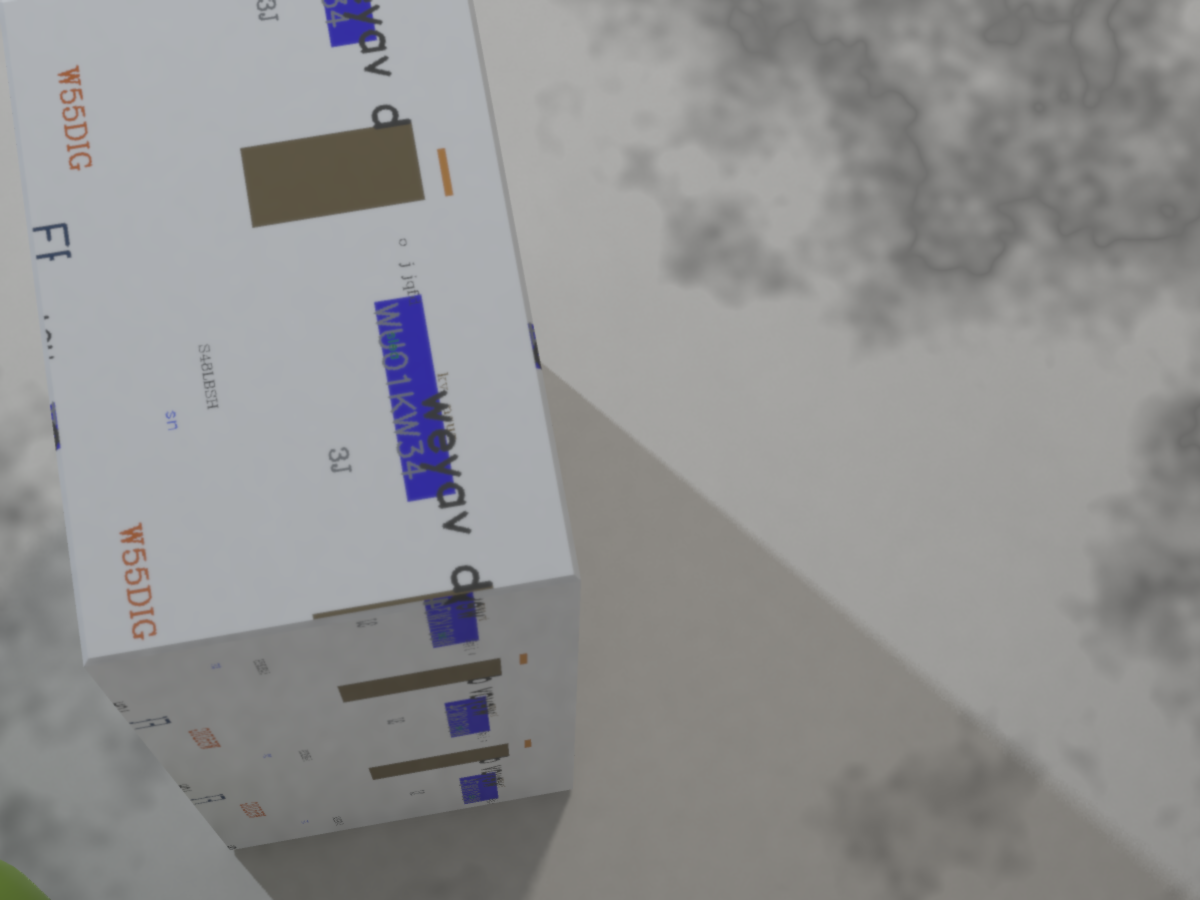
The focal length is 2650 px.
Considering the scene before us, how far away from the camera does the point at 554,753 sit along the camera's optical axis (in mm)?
458

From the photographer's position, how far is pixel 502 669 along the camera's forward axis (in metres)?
0.386

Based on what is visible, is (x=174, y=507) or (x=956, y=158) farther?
(x=956, y=158)

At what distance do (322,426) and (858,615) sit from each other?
185 millimetres

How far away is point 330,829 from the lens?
490mm

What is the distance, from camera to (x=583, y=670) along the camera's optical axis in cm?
50.4

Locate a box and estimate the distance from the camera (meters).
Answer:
(297, 404), 0.349 meters

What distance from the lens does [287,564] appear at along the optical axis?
34.2cm

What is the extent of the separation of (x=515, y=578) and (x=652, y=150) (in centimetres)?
20.9

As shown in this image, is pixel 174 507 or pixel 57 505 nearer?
pixel 174 507

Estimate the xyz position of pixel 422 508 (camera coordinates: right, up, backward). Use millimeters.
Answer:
(-23, -8, -345)

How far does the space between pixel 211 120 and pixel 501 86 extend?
184 millimetres

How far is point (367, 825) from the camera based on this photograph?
1.618 feet

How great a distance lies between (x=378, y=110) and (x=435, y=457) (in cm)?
5.0

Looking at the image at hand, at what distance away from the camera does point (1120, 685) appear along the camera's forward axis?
19.86 inches

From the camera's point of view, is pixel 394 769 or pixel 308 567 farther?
pixel 394 769

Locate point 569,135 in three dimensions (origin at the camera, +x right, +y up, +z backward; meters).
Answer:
(-0.006, 0.064, -0.536)

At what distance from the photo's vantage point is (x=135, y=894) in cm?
49.0
